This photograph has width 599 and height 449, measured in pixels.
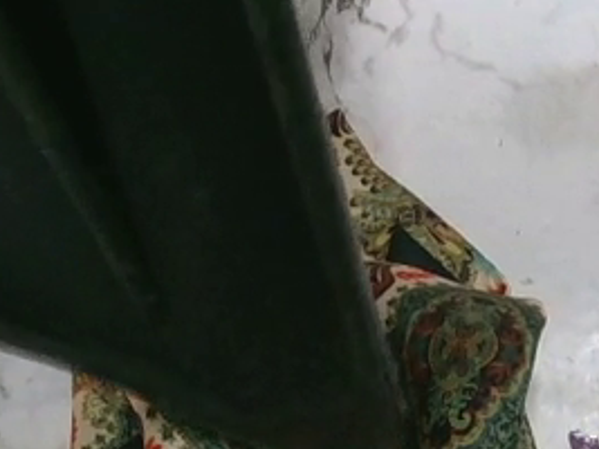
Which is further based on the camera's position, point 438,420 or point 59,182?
point 438,420

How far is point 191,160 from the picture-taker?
0.09 meters

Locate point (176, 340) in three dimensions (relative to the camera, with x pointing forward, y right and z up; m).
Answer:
(0.099, -0.014, -0.013)

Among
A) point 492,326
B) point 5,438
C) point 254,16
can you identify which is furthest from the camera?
point 5,438

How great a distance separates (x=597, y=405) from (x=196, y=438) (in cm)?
7.9

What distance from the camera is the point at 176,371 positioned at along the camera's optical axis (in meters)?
0.10

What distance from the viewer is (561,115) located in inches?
6.98

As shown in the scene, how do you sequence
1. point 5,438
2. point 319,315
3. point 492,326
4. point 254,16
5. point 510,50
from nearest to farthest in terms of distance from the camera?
point 254,16 < point 319,315 < point 492,326 < point 5,438 < point 510,50

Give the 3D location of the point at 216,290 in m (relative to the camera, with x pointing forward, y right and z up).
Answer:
(0.096, -0.009, -0.007)

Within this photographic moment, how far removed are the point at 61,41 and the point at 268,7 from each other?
0.77 inches

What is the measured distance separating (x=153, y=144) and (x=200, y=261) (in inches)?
0.55

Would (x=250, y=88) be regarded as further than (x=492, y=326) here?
No

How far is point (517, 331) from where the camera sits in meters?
0.12

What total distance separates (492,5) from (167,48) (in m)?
0.12

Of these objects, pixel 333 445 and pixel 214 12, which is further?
pixel 333 445

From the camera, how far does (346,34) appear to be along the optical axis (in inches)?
7.34

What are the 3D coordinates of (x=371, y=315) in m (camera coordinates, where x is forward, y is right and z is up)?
(0.101, 0.008, -0.011)

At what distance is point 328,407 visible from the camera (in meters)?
0.11

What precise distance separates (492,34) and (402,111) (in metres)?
0.03

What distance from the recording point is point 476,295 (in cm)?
12.9

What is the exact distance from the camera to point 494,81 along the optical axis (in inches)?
7.12

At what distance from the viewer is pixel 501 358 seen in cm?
12.2

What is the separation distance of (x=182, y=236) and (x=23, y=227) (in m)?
0.02
